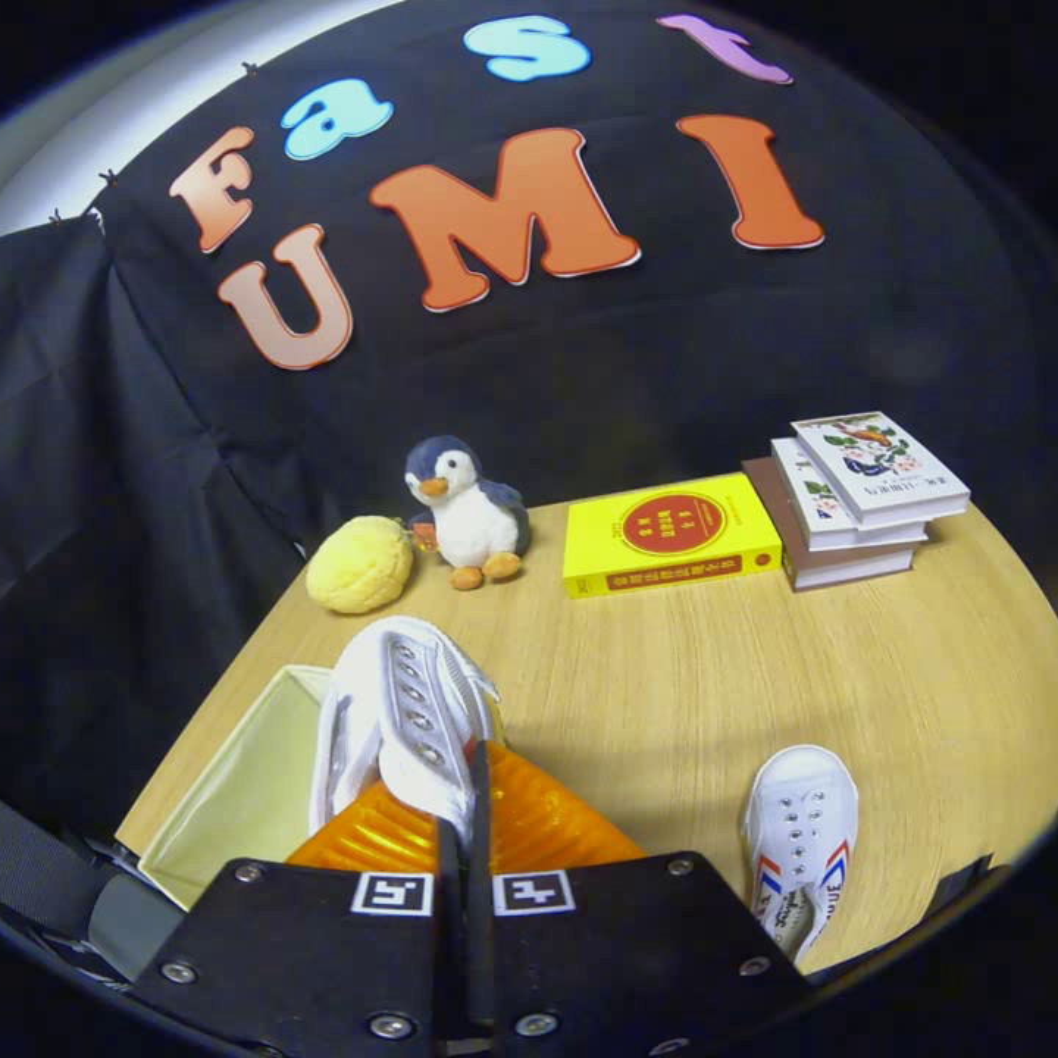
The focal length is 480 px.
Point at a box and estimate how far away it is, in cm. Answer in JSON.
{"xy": [685, 531], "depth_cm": 54.4}
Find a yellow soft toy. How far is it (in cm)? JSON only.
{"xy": [365, 556], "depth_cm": 66.1}
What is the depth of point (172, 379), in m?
0.981
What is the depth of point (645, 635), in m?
0.476
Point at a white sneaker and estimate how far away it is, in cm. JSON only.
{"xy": [803, 803], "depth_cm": 22.0}
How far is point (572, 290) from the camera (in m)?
0.624
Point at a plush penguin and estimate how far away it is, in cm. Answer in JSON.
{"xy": [476, 509], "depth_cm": 63.3}
